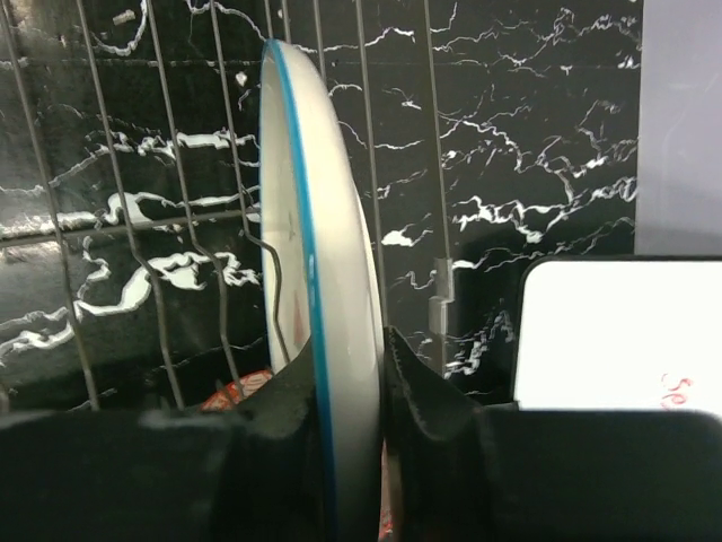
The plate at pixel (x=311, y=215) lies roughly 6.8 centimetres from the fingertips.
